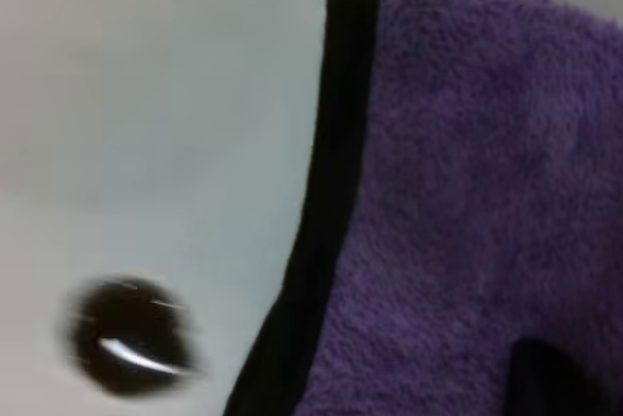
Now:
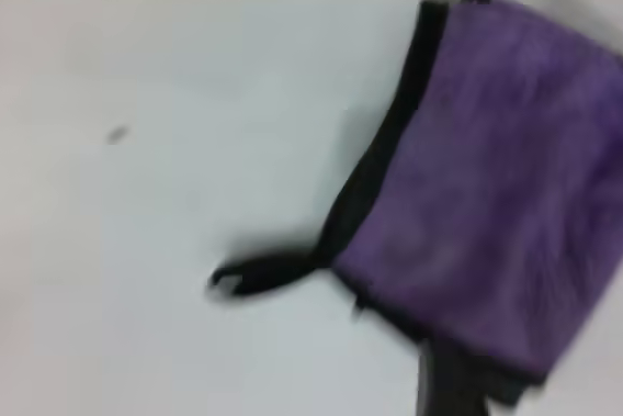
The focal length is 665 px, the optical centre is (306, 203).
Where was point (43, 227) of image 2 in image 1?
out of view
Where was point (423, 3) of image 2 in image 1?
moved
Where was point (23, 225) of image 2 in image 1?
out of view
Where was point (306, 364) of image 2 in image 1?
out of view
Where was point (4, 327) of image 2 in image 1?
out of view
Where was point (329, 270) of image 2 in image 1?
out of view
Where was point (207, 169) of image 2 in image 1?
out of view
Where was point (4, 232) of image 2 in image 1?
out of view
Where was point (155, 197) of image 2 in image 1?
out of view
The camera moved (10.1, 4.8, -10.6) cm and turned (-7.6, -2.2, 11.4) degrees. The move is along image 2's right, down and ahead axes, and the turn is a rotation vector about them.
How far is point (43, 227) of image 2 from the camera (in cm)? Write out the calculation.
Same point in image 1: out of view, so can't triangulate
Depth by eye ≈ 27.0 cm
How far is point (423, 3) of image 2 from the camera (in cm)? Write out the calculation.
Same point in image 1: it moved, so can't triangulate
Depth by eye ≈ 21.3 cm
